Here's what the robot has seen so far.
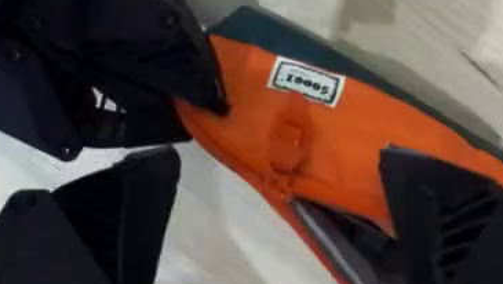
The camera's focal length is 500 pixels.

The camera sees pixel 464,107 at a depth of 286 mm.
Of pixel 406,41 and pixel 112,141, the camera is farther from pixel 406,41.
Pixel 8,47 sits 181 mm from the camera.
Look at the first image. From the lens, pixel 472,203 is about 141 mm away.
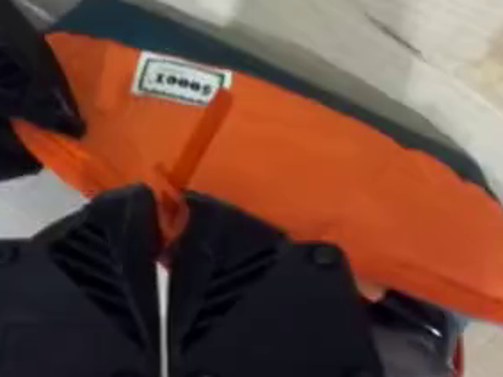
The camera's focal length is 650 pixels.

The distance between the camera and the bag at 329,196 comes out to 237 mm.
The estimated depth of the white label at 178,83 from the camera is 249 mm.
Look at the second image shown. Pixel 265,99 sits 255 mm from the camera.
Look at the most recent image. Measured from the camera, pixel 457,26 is 290 mm away.
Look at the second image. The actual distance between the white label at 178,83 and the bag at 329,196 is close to 71 mm.
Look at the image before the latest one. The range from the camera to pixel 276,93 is 242 mm.
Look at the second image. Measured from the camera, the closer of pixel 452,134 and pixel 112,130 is pixel 112,130.
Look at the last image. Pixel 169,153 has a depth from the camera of 231 mm.
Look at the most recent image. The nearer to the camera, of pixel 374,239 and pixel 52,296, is pixel 52,296.
